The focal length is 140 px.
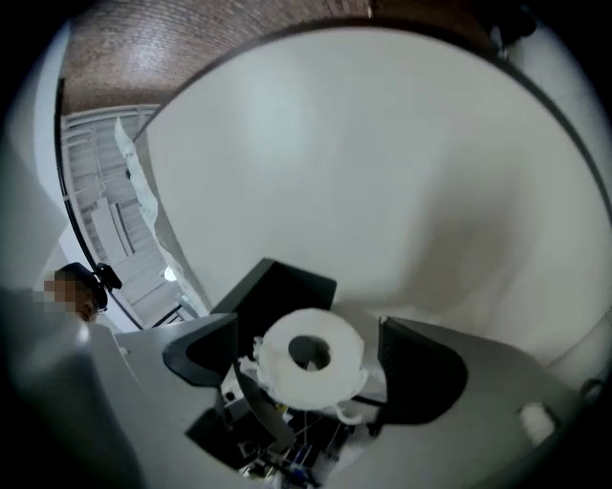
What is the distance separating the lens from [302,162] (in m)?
0.104

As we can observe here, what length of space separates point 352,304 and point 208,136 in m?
0.254

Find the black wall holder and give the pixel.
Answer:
(277, 291)

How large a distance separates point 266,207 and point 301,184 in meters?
0.048

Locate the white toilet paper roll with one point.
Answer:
(311, 354)

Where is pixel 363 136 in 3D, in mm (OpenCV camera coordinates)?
(38, -70, 78)

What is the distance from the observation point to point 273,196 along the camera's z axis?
0.132 m

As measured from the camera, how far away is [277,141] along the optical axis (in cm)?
10.2

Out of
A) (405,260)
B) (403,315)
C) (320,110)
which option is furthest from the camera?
(403,315)

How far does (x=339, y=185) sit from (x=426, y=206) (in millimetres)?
65

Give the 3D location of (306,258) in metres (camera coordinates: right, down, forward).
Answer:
(0.000, 0.016, 0.152)

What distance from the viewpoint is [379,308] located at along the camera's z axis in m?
0.142

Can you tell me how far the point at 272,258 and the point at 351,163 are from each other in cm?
13.7

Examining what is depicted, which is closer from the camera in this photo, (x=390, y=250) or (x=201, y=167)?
(x=390, y=250)

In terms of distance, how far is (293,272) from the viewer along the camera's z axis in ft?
0.553

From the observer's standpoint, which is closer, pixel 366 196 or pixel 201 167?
pixel 366 196

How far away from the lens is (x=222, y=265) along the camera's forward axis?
26.2 cm

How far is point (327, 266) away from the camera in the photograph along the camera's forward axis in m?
0.145

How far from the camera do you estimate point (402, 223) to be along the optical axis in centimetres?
9.5
